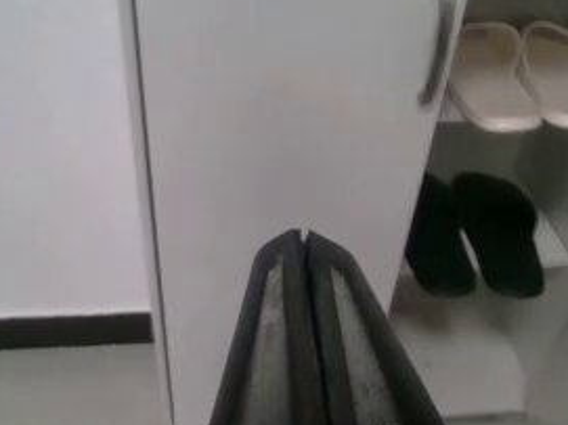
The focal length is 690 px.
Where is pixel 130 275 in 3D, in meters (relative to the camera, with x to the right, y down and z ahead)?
(-0.263, 0.108, 1.158)

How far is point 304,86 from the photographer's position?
24.41 inches

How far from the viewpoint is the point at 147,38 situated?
22.16 inches

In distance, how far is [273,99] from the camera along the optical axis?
0.622 meters

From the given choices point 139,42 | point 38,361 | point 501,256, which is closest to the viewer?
point 139,42

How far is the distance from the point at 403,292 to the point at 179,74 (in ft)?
2.358

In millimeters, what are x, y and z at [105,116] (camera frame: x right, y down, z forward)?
(-250, -133, 966)

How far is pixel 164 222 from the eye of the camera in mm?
689

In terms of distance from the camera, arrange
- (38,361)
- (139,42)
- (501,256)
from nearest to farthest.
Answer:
(139,42)
(501,256)
(38,361)

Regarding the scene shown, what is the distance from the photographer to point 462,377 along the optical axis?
1.085m

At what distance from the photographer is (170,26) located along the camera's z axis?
0.560 metres

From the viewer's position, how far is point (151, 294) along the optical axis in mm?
737

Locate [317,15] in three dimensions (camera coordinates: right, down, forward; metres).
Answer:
(0.026, -0.158, 0.578)

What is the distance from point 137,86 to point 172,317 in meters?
0.303

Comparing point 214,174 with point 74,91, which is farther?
point 74,91

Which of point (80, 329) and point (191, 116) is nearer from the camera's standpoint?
point (191, 116)

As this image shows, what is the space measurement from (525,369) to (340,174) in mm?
583

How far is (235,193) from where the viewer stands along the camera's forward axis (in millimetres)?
683

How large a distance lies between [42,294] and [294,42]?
30.27 inches

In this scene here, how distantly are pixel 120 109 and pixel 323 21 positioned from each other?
439 millimetres

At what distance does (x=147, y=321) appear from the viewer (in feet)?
4.022

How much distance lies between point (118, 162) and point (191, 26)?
0.481 metres

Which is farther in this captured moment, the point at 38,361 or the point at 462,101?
the point at 38,361
